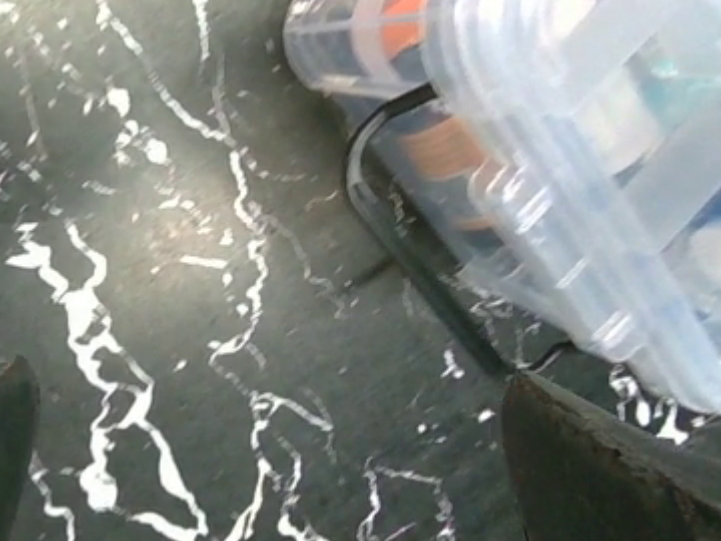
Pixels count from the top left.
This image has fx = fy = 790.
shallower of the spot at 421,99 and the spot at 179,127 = The spot at 421,99
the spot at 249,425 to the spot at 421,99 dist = 0.163 m
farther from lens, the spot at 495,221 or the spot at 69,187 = The spot at 69,187
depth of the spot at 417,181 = 0.321 m
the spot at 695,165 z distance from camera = 0.213 m
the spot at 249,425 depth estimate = 0.319 m
